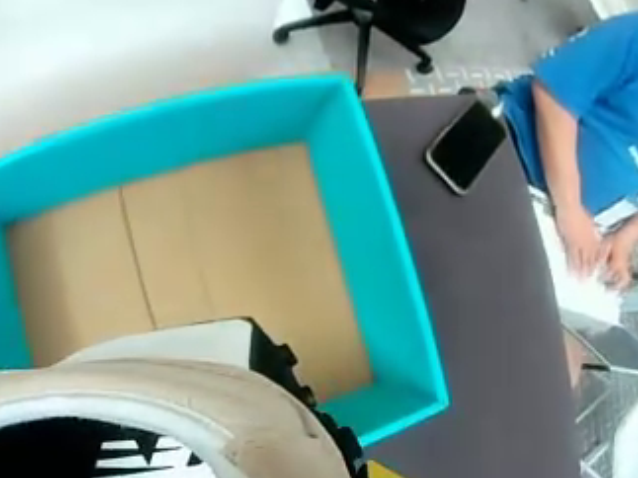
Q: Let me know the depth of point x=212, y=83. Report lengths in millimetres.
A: Looks like 1283mm.
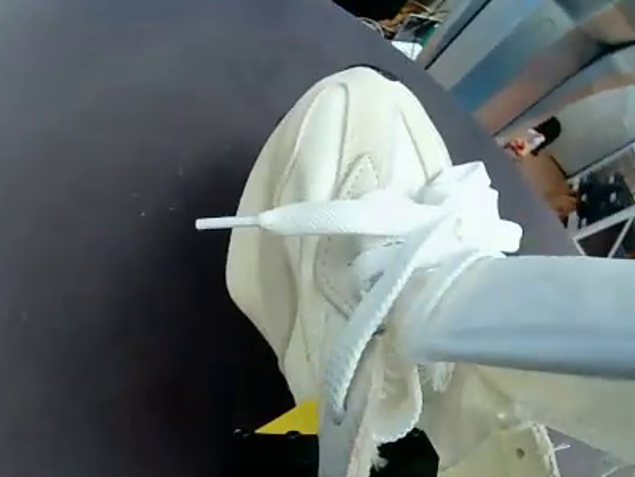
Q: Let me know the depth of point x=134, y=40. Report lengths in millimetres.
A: Looks like 268mm.
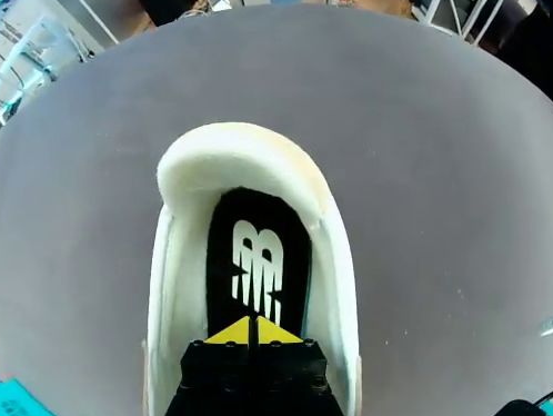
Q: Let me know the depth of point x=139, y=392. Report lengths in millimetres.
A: Looks like 148mm.
